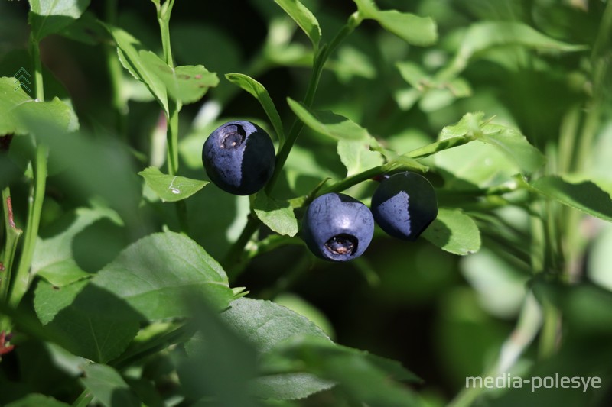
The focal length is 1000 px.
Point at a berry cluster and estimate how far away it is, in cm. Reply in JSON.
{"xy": [326, 212], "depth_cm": 11.3}
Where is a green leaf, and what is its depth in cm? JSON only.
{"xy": [353, 371], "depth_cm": 9.0}
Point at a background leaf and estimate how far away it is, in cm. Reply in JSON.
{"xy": [164, 276], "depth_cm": 11.1}
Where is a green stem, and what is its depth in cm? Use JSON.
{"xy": [34, 196], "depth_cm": 11.7}
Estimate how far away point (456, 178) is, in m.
0.141
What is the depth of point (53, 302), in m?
0.117
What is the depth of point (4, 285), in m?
0.117
